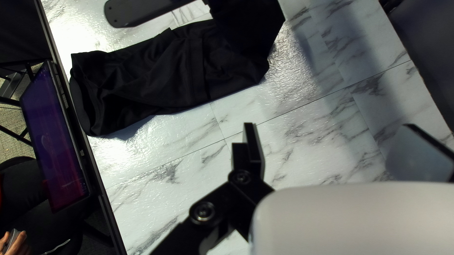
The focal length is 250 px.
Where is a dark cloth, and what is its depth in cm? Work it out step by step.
Position in the image: (158, 77)
Edges: (74, 102), (281, 24)
Span in the image = √((281 - 74)² + (102 - 24)²) = 221 px
Physical span ≈ 50.3 cm
Depth = focal length · physical span / span in the image = 250 · 50.3 / 221 = 56.9 cm
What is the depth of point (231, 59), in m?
0.587
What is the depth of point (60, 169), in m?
0.629
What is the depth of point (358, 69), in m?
0.573
